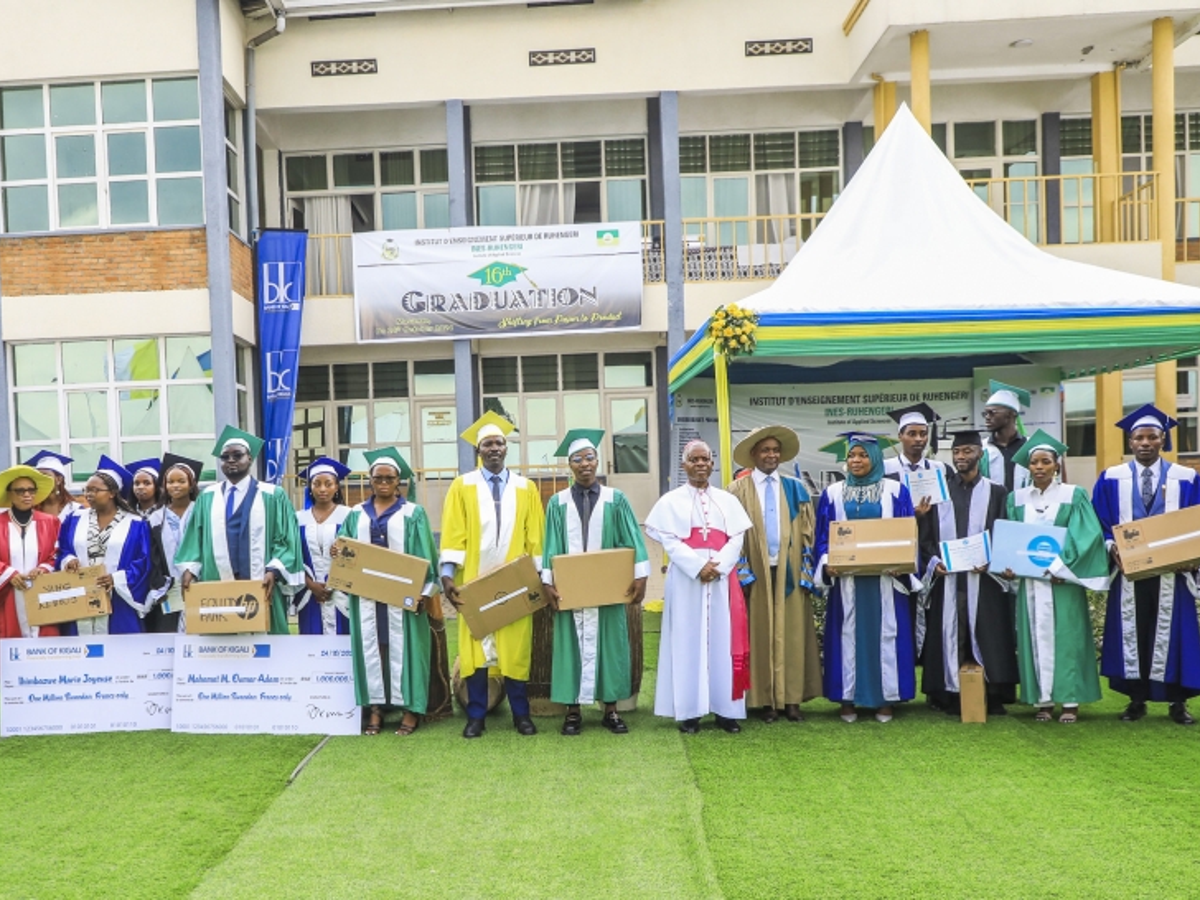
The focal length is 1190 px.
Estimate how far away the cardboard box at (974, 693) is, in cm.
737.1
